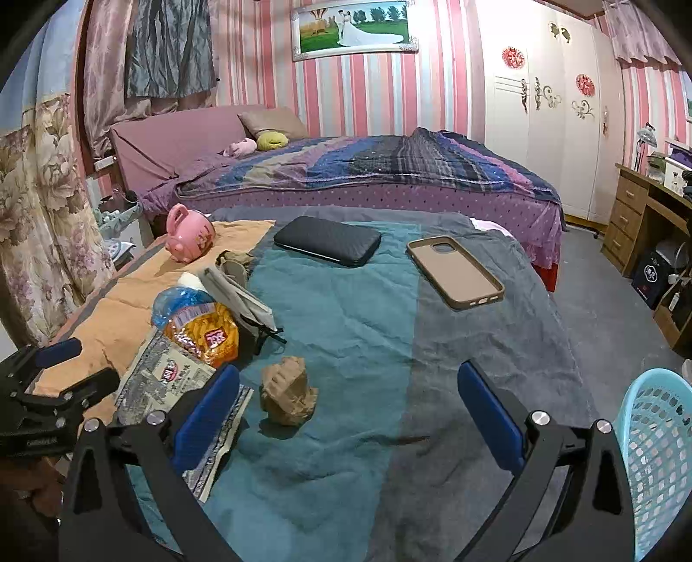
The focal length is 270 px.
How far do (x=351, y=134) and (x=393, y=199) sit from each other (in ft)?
6.950

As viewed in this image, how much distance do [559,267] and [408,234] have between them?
1433 mm

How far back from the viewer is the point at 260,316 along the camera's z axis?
227mm

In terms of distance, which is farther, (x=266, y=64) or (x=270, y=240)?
(x=266, y=64)

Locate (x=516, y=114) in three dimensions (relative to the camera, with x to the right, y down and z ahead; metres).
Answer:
(1.366, -1.363, 1.494)

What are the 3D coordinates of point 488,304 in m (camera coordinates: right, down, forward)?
(0.150, 0.022, 0.255)

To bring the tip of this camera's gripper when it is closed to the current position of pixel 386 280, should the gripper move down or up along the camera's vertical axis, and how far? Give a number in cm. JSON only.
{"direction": "up", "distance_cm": 4.0}

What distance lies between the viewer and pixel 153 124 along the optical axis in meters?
1.221

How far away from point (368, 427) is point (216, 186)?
120.4 centimetres

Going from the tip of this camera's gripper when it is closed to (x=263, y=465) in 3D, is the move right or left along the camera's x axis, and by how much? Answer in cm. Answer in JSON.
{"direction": "left", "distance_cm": 5.7}

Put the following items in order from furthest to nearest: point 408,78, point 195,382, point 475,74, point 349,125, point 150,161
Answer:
point 349,125 → point 408,78 → point 475,74 → point 150,161 → point 195,382

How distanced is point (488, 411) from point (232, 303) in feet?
0.660

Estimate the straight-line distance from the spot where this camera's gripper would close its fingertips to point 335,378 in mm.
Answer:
87

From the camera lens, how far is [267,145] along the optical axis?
5.729 feet

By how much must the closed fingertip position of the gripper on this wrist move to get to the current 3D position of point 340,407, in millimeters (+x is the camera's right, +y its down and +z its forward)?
(-6, 55, 54)

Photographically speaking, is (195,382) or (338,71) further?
(338,71)

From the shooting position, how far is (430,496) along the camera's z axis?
0.388 ft

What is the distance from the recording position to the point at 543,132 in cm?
148.2

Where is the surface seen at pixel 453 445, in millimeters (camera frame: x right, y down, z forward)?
(71, 109, 145)

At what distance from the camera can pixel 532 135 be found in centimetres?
153.9

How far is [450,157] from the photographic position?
3.153 ft

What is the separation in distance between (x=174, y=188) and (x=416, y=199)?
1.174m

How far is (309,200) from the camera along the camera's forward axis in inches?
37.26

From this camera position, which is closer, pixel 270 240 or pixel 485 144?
pixel 270 240

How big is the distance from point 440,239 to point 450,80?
264.4 cm

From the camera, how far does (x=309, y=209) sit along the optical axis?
0.498 m

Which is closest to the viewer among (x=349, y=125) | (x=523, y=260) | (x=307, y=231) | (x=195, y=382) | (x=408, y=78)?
(x=195, y=382)
